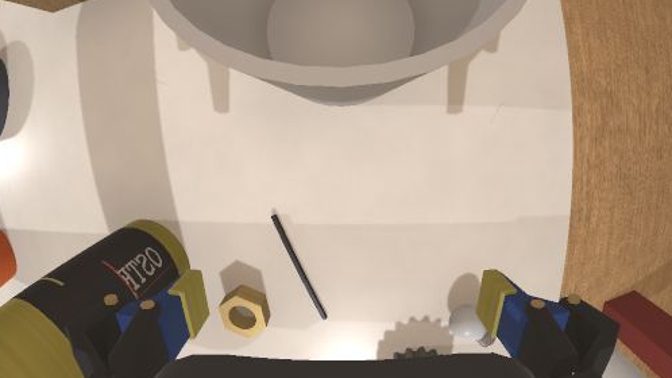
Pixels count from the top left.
Prompt: Would you say the bulb is less than 9in from the gripper's fingertips?
Response: Yep.

Prompt: What two moves in the plane perpendicular to the gripper's axis would put the TCP in line with the nut? (in inches) Positive means right and up.
Response: [-2.4, -2.0]

Prompt: With depth held fixed, what translation aligns the gripper with the bottle? (in inches) Count right and up as positive.
Response: [-3.8, -0.1]

Prompt: To center the point at 288,311 on the gripper's axis, what sideways and vertical motion is required? (in inches) Use signs: + is right and up.
Response: [-1.3, -1.8]

Prompt: What's the depth to the driver bit? (in inches)
Response: 6.8

Prompt: Still short of the roll of tape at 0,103 after the jaws advance 1in straight ahead?
Response: Yep.

Prompt: How far is the driver bit displaced sideways from the gripper fingers? (in inches) Positive means right.
Response: -0.9

